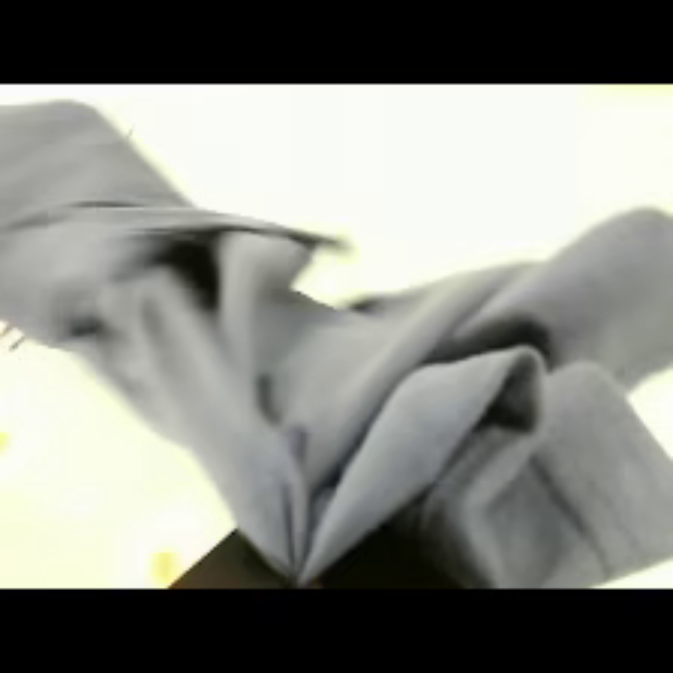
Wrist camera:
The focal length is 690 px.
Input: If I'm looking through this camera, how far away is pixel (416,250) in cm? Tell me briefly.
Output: Somewhere near 58.9 centimeters.
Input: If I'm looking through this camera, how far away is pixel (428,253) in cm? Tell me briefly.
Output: Somewhere near 58.3 centimeters.
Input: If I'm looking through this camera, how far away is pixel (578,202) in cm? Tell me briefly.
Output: Somewhere near 53.2 centimeters.
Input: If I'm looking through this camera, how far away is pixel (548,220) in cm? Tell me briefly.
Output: Somewhere near 54.0 centimeters.
